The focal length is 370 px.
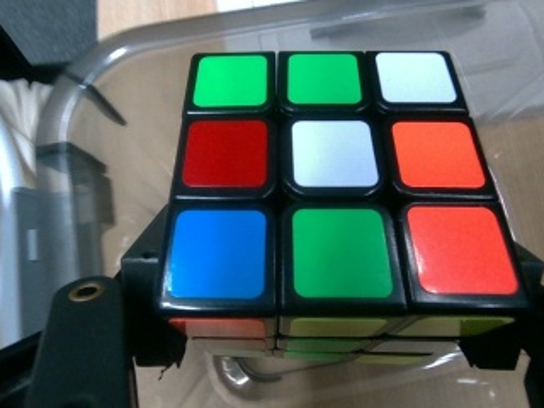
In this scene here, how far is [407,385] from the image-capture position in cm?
21.0

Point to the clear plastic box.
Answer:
[87, 77]

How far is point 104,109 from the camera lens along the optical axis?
24.7cm

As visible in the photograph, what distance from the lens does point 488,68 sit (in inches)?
10.21

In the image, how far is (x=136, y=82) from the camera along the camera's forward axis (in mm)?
251

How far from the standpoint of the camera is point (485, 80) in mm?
257

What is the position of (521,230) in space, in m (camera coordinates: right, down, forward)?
(0.159, 0.017, 0.233)

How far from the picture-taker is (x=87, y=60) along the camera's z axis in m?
0.254

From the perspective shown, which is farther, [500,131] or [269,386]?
[500,131]

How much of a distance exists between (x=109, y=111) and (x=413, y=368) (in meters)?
0.249

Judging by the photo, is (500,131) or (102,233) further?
(500,131)

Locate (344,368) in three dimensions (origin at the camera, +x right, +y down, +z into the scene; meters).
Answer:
(0.041, 0.094, 0.211)

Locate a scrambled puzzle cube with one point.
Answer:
(335, 181)

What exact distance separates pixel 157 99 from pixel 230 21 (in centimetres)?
7.6

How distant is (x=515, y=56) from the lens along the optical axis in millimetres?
263

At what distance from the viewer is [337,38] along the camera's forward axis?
26.2 centimetres

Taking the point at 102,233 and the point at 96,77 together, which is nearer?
the point at 102,233

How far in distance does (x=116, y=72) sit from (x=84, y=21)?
1033 mm

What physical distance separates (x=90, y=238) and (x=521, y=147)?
0.940 feet
